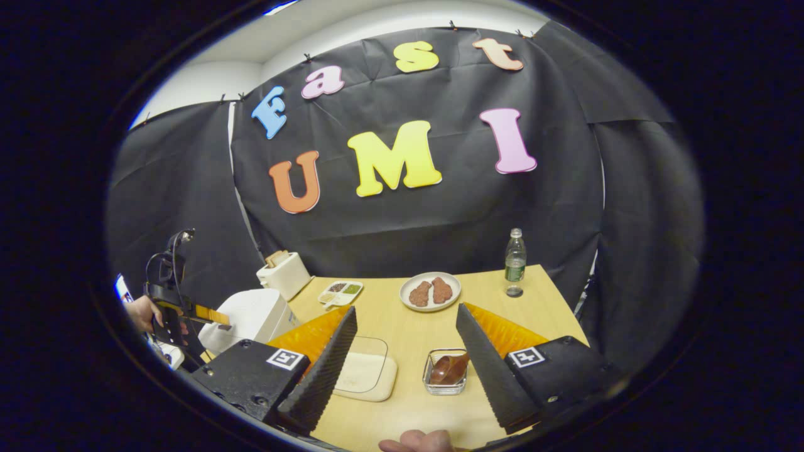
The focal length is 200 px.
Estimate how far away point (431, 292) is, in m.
0.623
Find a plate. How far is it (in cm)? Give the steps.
Location: (431, 275)
Endpoints: (399, 291), (460, 291)
Size in the image = 460 − 399 = 61 px
True size ≈ 19.6 cm
Depth = focal length × true size / size in the image = 200 × 19.6 / 61 = 64.3 cm
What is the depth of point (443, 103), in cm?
65.1
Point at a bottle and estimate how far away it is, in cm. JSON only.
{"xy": [515, 250], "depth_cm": 47.1}
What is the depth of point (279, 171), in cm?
82.5
